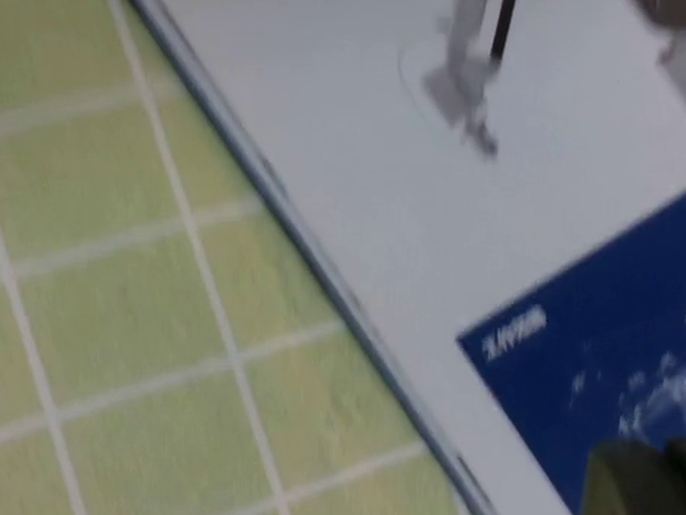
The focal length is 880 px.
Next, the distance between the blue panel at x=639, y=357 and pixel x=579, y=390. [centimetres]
2.2 cm
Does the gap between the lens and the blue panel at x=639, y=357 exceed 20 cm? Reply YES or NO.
YES
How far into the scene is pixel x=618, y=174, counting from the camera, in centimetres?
27.6 cm
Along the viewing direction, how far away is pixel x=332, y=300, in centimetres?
25.3 cm
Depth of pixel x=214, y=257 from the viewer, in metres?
0.249 m
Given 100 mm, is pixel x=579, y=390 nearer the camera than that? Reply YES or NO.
NO
